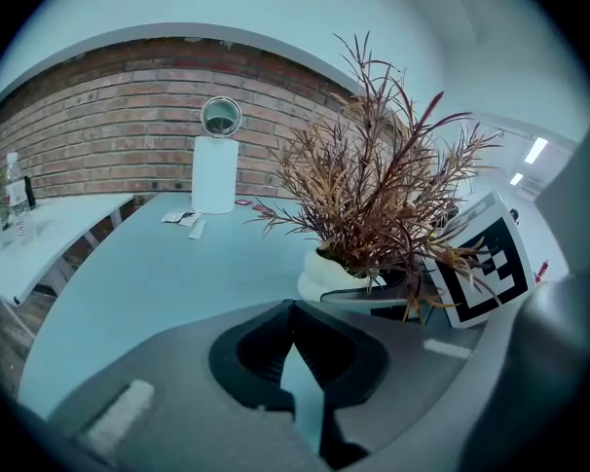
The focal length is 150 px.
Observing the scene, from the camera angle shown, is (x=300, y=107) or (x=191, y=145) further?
(x=300, y=107)

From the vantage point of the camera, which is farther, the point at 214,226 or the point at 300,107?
the point at 300,107

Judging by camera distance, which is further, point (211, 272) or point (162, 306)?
point (211, 272)

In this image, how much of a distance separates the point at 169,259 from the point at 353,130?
0.984 meters

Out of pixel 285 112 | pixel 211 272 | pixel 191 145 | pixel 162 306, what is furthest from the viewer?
pixel 285 112

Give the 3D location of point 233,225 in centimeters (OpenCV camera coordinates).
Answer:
(-16.0, -2.7, 36.0)

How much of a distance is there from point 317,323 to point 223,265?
0.199m

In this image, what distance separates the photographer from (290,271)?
0.840ft

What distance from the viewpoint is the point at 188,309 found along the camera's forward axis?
0.142 m

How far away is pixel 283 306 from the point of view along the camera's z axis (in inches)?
3.74

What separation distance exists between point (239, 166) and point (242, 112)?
23.5 centimetres

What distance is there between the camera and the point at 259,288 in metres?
0.205

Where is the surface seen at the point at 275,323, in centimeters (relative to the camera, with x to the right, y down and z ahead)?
(-1.1, 5.2, 8.0)

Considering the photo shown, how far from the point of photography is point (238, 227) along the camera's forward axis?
1.163 feet

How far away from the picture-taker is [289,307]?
0.315 feet

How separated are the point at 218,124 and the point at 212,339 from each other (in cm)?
55.8

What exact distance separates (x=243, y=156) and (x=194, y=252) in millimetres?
505

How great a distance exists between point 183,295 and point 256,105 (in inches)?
27.72

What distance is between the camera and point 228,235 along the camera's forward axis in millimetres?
312

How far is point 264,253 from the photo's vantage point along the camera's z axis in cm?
28.3

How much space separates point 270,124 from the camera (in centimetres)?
54.1

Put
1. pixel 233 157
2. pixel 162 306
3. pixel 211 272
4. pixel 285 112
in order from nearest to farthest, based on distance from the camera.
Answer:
1. pixel 162 306
2. pixel 211 272
3. pixel 233 157
4. pixel 285 112

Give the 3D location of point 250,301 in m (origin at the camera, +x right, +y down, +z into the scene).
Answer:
(-0.058, 0.087, 0.182)
